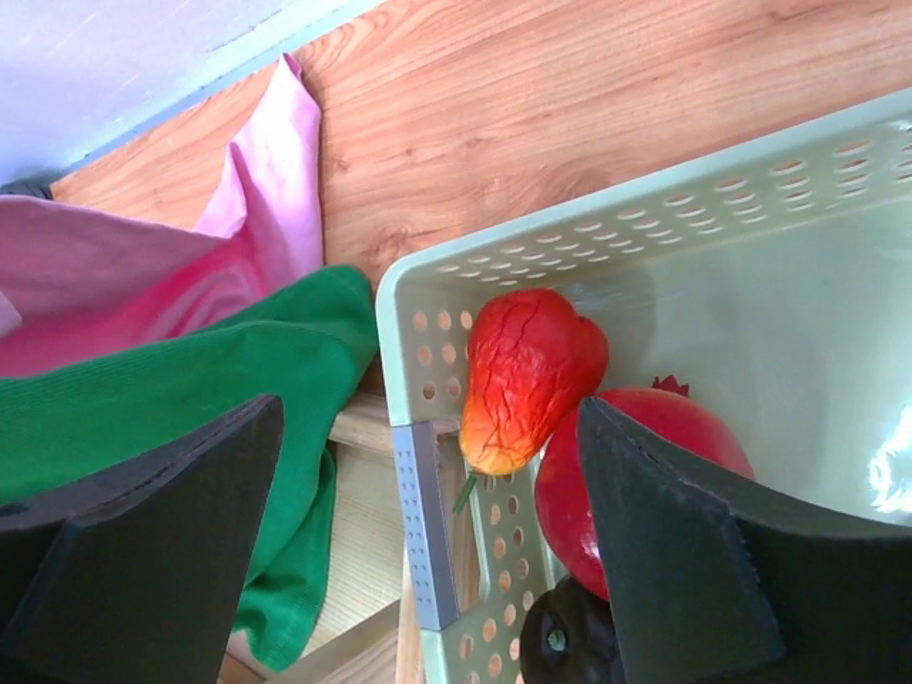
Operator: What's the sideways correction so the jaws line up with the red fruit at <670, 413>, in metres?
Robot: Should be 0.080 metres to the right.
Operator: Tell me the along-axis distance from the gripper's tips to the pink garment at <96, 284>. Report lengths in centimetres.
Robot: 12.3 centimetres from the fingertips.
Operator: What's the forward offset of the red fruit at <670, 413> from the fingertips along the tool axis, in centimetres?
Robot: 2.0 centimetres more.
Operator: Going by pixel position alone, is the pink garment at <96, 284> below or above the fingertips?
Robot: In the picture, the pink garment at <96, 284> is above the fingertips.
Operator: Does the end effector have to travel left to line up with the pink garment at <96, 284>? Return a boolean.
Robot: True
